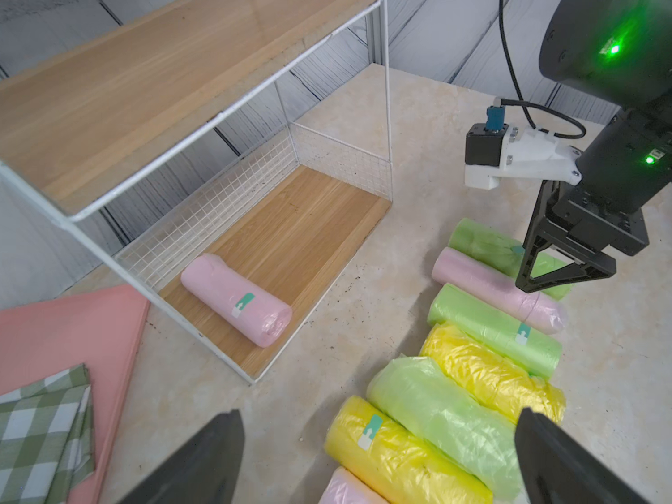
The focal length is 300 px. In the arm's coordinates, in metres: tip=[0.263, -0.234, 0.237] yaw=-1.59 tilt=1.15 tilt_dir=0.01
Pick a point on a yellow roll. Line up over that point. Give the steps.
Yellow roll: at (395, 450)
Spot straight below the gripper: (386, 474)
Gap right in the picture ~ 0.008 m
Gap up in the picture ~ 0.015 m
Picture right, in the arm's axes = (cos(yaw), sin(yaw)) = (cos(-1.59), sin(-1.59)) = (-0.019, -1.000)
Picture up, in the arm's axes = (-sin(yaw), cos(yaw)) = (1.000, -0.019)
Move = gap right * picture right + gap up * picture up = 0.008 * (-0.019, -1.000) + 0.015 * (1.000, -0.019) = (0.015, -0.008) m
New position = tip + move = (0.263, -0.234) + (0.015, -0.008) = (0.278, -0.242) m
Distance to move = sqrt(0.015**2 + (-0.008)**2) = 0.017 m
Lined up already (within 0.02 m)? 0.017 < 0.02, so yes
